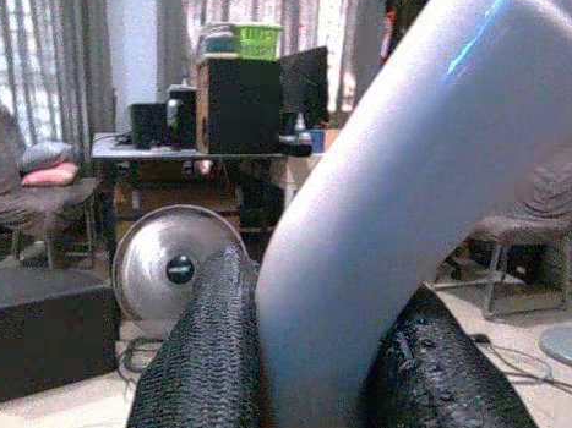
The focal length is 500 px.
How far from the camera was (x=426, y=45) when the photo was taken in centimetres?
6.8

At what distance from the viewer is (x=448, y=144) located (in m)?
0.07

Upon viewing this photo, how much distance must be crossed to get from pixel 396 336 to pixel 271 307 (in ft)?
0.06

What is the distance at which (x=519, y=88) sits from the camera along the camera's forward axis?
65 millimetres

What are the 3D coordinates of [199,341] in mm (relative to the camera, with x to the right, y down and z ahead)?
(-12, 17, 66)

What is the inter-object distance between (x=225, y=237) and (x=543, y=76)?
148.2 centimetres

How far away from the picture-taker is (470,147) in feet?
0.21

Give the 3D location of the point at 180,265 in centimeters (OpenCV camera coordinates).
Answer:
(-31.4, 15.7, 145.6)

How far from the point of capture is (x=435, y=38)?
0.222ft

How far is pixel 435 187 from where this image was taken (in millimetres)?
66

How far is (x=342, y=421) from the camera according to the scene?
0.237ft

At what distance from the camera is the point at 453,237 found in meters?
0.07

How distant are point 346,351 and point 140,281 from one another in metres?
1.45

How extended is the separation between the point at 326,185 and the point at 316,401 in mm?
32

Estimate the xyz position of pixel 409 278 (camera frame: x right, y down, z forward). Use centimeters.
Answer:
(1.7, 0.9, 7.0)

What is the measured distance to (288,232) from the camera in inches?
3.04

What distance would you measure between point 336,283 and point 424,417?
20 mm

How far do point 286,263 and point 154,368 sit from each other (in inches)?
0.94
